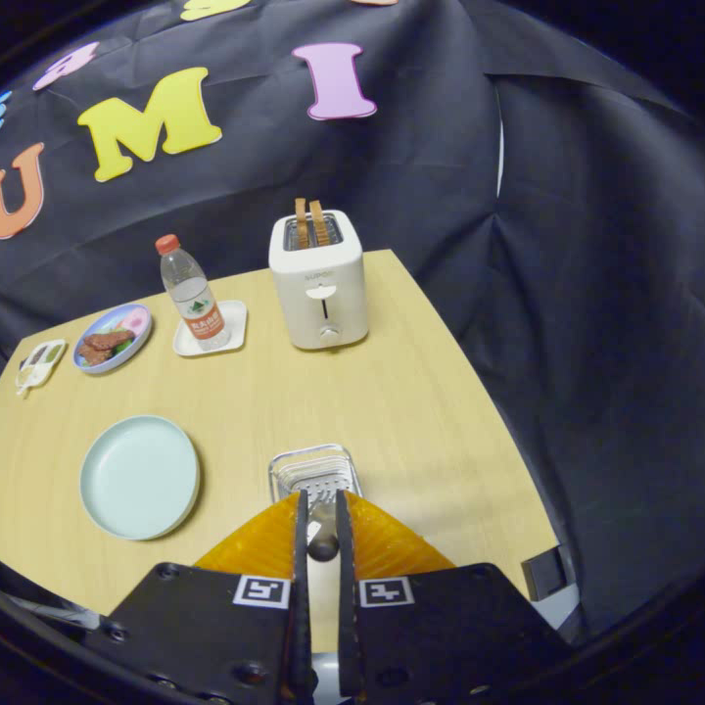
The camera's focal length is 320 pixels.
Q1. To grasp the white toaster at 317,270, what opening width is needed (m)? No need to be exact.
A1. 0.11

